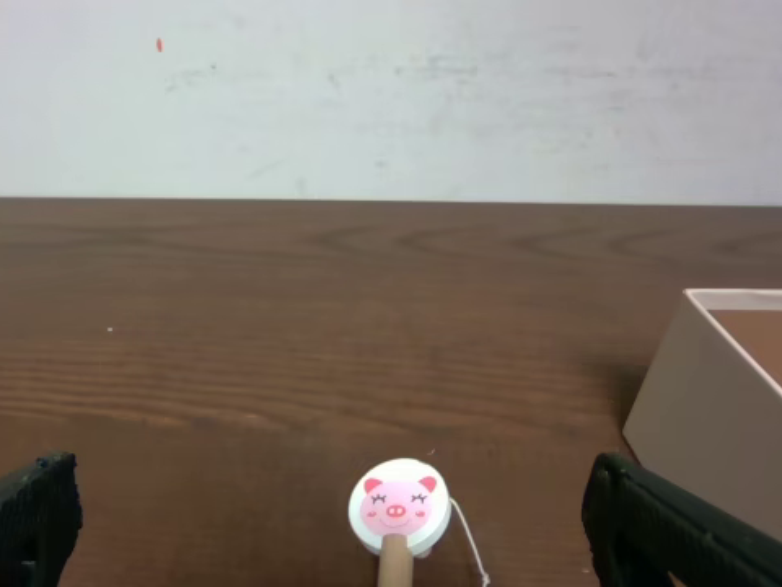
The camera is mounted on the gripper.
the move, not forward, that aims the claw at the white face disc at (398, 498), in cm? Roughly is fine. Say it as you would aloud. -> Right by four centimetres and down by thirteen centimetres.
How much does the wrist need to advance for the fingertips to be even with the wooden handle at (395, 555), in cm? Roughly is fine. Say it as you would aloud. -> Nine centimetres.
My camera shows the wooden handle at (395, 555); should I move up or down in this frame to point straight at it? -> Down.
